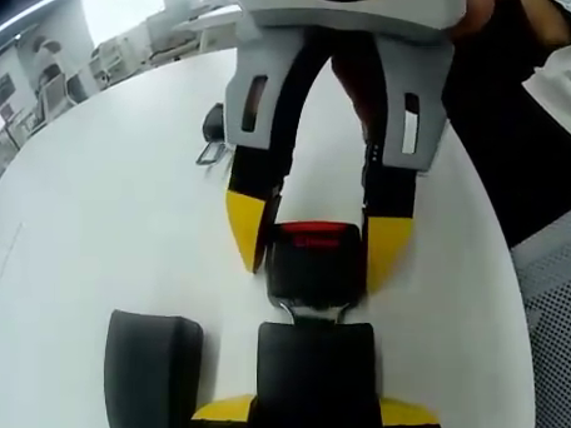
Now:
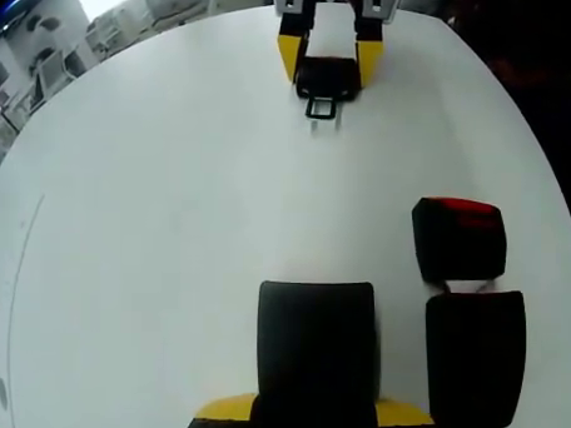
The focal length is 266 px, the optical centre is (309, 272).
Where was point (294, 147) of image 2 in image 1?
[188, 187]
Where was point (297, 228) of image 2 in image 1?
[169, 259]
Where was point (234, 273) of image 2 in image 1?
[120, 295]
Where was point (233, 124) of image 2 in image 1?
[151, 168]
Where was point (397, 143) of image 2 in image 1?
hidden
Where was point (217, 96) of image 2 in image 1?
[149, 142]
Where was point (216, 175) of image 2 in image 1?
[127, 214]
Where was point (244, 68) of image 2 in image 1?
[179, 114]
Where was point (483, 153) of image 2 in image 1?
hidden
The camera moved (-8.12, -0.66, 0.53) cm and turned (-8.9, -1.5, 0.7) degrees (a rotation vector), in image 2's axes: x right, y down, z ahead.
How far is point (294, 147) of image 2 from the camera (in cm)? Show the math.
In image 1: (188, 187)
Lens distortion: too large to triangulate
Depth by eye ≈ 17.0 cm
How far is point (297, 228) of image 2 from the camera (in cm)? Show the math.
In image 1: (169, 259)
Lens distortion: too large to triangulate
Depth by eye ≈ 15.1 cm
